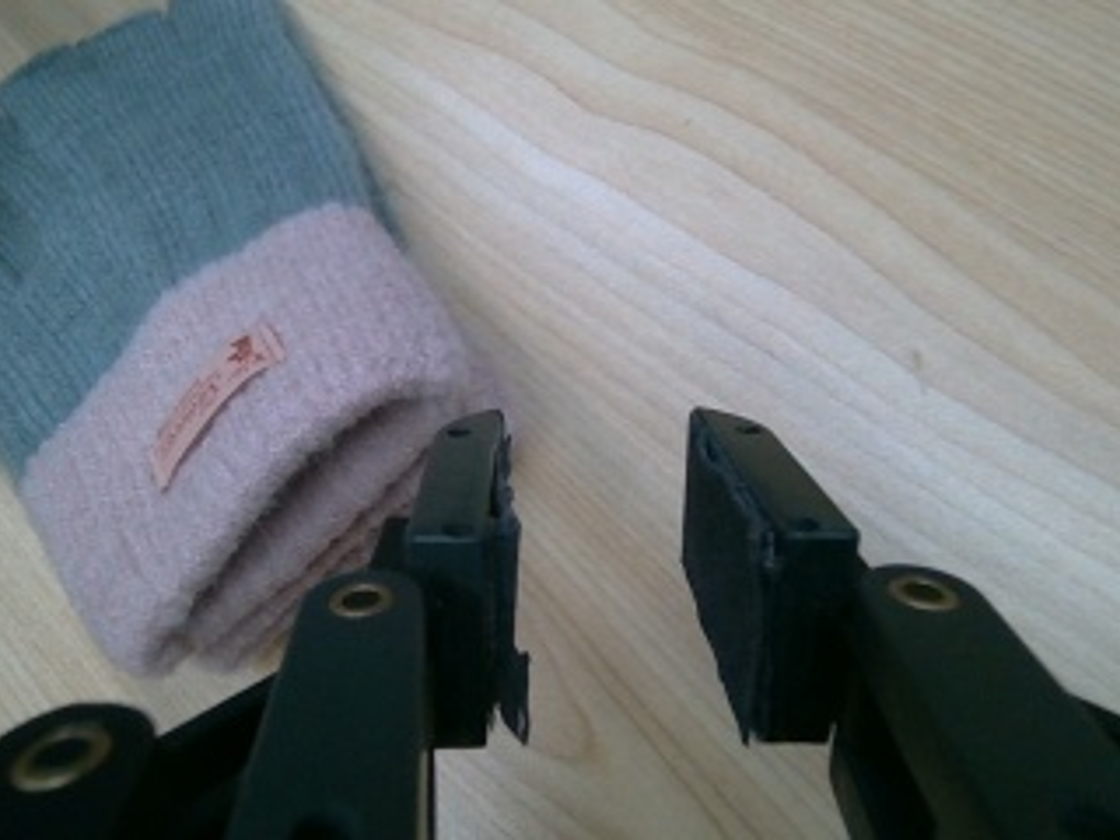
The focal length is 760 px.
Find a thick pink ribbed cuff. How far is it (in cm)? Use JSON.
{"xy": [187, 558], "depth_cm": 12.6}
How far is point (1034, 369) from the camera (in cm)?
15.8
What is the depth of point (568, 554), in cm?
15.5
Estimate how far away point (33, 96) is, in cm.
18.7
